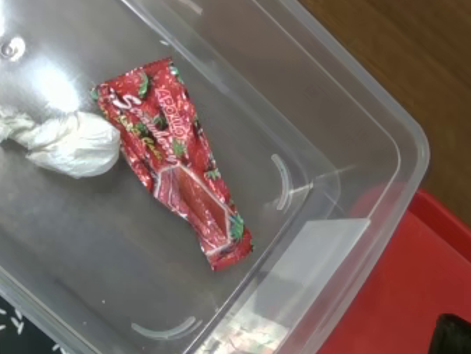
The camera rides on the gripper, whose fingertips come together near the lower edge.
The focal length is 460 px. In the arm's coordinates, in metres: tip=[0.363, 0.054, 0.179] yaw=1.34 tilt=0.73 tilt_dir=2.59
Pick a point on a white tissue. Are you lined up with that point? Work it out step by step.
White tissue: at (70, 143)
Spot straight below the gripper: (125, 303)
Error right in the picture ~ -0.037 m
Error up in the picture ~ 0.084 m
Picture right, in the arm's axes = (cos(yaw), sin(yaw)) = (cos(1.34), sin(1.34)) = (0.229, 0.973)
Picture up, in the arm's axes = (-sin(yaw), cos(yaw)) = (-0.973, 0.229)
Move = error right * picture right + error up * picture up = -0.037 * (0.229, 0.973) + 0.084 * (-0.973, 0.229) = (-0.090, -0.017) m
Goal = tip + move = (0.363, 0.054) + (-0.090, -0.017) = (0.273, 0.037) m
Distance to move = sqrt((-0.090)**2 + (-0.017)**2) = 0.092 m
Lined up (within 0.02 m)? 0.092 >= 0.02, so no
